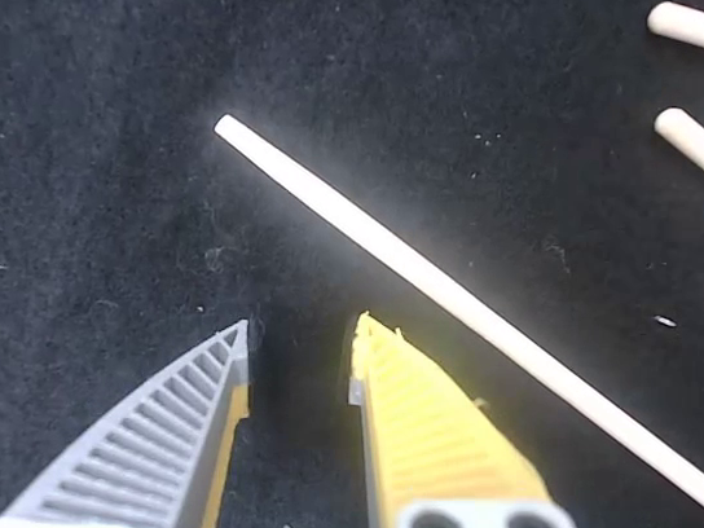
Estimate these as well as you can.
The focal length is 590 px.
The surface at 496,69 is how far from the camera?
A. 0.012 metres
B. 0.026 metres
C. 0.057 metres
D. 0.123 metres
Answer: D.
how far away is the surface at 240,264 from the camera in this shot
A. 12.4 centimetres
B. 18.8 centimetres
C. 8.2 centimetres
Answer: A.
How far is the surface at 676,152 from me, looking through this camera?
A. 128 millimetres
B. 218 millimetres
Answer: A.
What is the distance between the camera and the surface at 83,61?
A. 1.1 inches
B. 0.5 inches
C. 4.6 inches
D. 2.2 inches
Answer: C.
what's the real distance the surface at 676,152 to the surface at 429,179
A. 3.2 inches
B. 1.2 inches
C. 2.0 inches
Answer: C.
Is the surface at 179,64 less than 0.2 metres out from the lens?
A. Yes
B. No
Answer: A.
